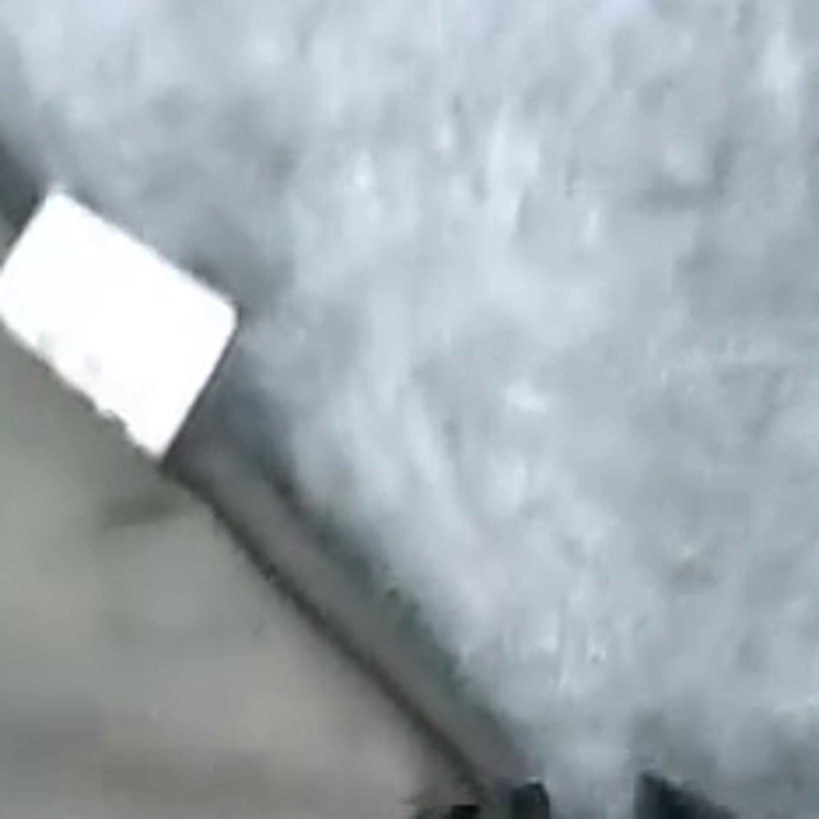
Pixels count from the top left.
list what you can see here fluffy fabric, white tag, greyish surface, dark gripper tips
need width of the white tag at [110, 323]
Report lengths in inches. Probably around 0.5 inches.
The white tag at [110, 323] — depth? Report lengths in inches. Looks like 4.8 inches.
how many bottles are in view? none
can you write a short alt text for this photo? a close-up of fluffy grey-blue fabric with a white tag at its edge, lying on a plain greyish surface.
